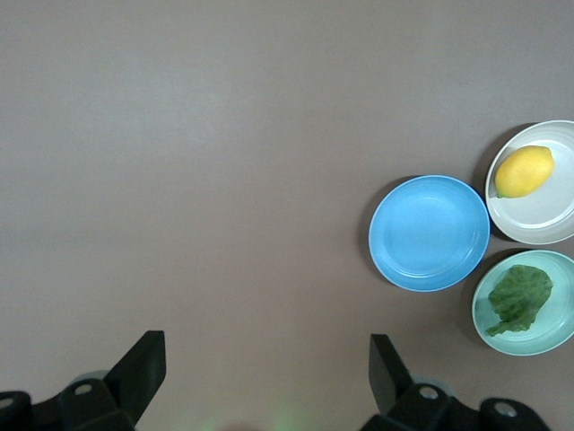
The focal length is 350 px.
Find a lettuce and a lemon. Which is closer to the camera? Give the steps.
Lettuce: pixel (517, 295), depth ≈ 59.9 cm
Lemon: pixel (524, 171), depth ≈ 50.4 cm
Depths: 50.4 < 59.9
Answer: lemon
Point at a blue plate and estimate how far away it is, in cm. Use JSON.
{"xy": [431, 231], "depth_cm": 58.5}
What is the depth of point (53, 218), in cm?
59.6
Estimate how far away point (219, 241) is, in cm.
60.2
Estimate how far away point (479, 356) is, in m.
0.64
